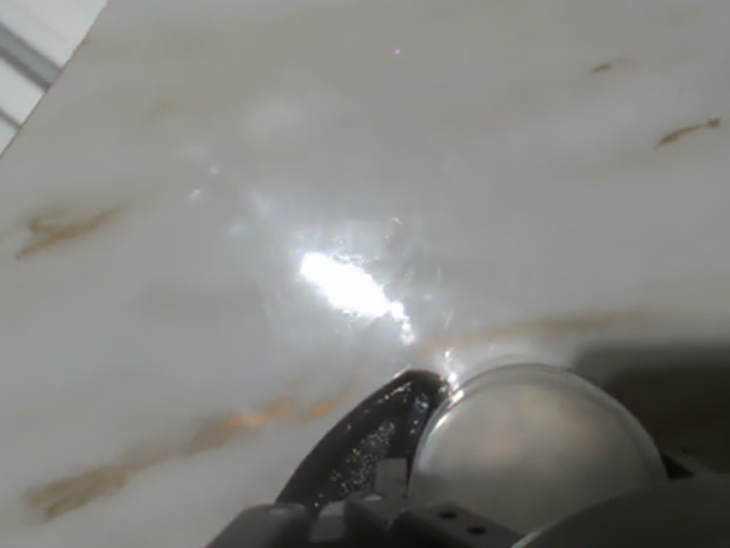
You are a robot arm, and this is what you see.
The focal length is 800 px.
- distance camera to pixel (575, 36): 11.2 inches
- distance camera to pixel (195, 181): 11.7 inches
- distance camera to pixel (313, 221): 11.4 inches
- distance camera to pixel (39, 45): 12.2 inches
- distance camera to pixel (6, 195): 12.0 inches
